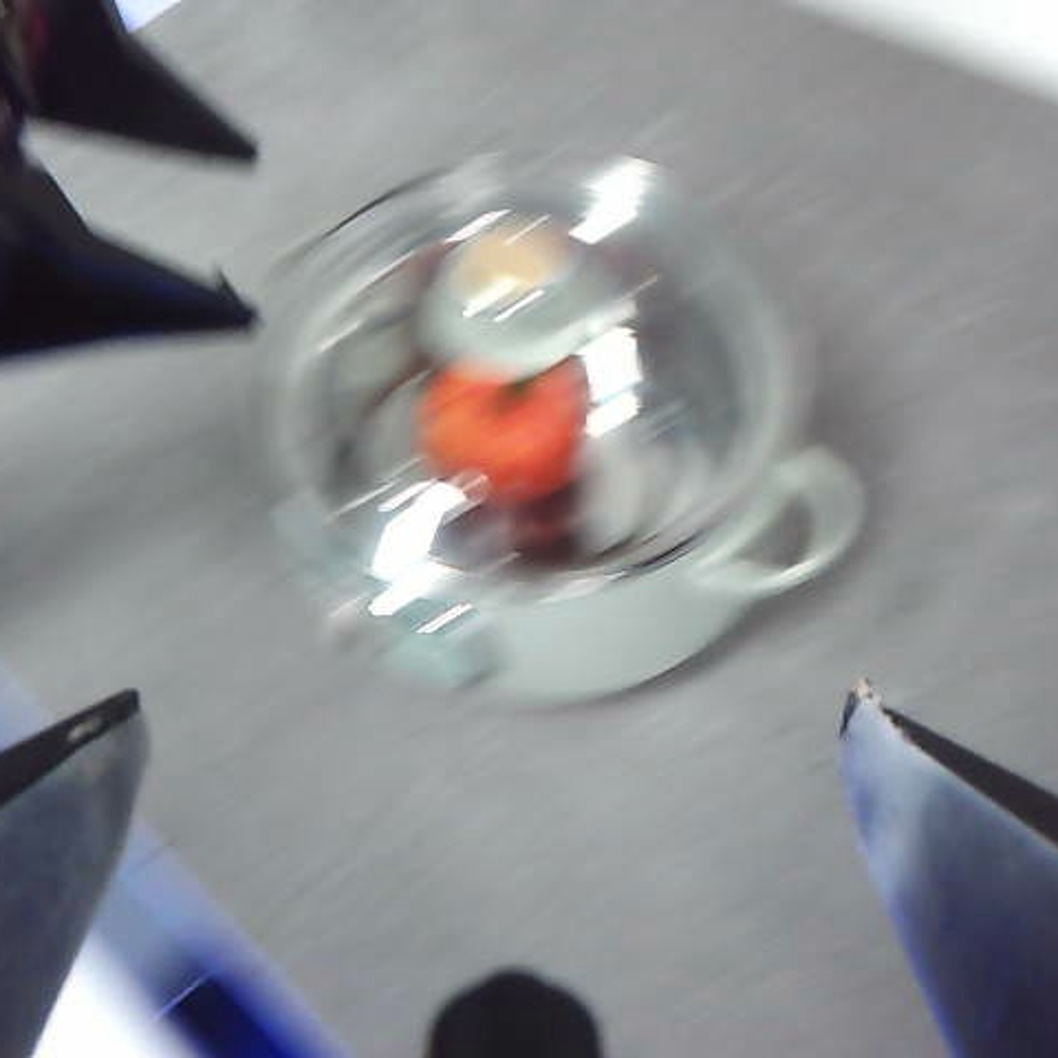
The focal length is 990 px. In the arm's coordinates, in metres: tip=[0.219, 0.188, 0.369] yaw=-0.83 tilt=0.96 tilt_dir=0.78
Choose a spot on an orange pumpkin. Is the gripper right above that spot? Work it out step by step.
Orange pumpkin: pixel (503, 430)
Going straight down, the gripper lands at: (529, 1046)
Offset right in the image ≈ -0.009 m
Offset up in the image ≈ 0.244 m
Image right, in the arm's axes = (cos(yaw), sin(yaw)) = (cos(-0.83), sin(-0.83)) = (0.675, -0.738)
Image up, in the arm's axes = (-sin(yaw), cos(yaw)) = (0.738, 0.675)
Move = offset right × image right + offset up × image up = -0.009 × (0.675, -0.738) + 0.244 × (0.738, 0.675) = (0.174, 0.171) m
New position = tip + move = (0.219, 0.188) + (0.174, 0.171) = (0.393, 0.359) m
Distance to move = √(0.174² + 0.171²) = 0.244 m
Lined up (within 0.02 m)? 0.244 ≥ 0.02, so no
